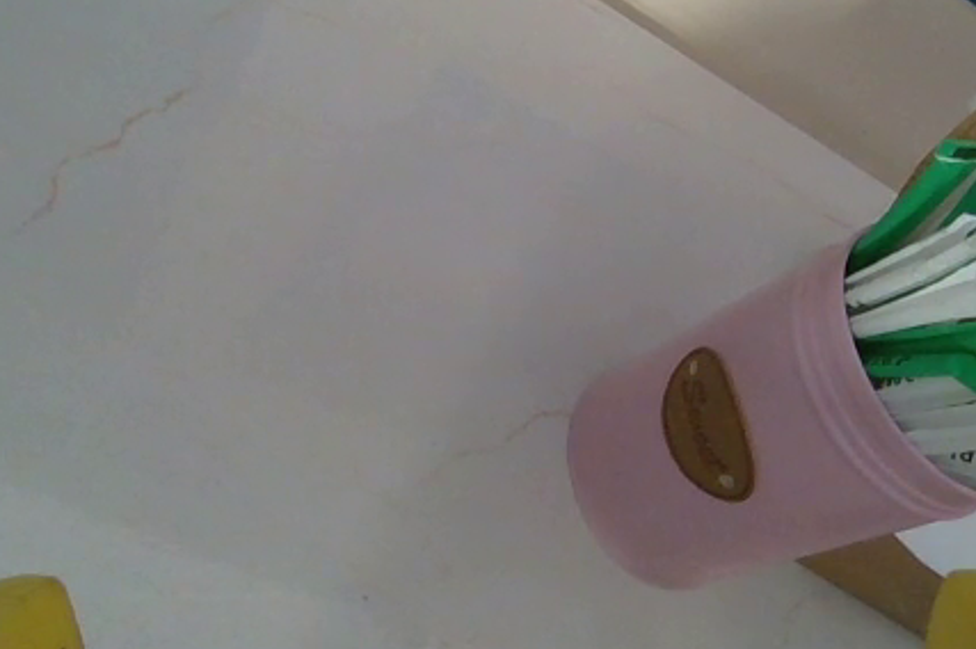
Q: Is there more horizontal room between the pink cup and the right edge of the photo than between it and the left edge?
A: no
Q: Reading the photo left to right like a line of English text, do you come to the pink cup after or before the photo's centre?
A: after
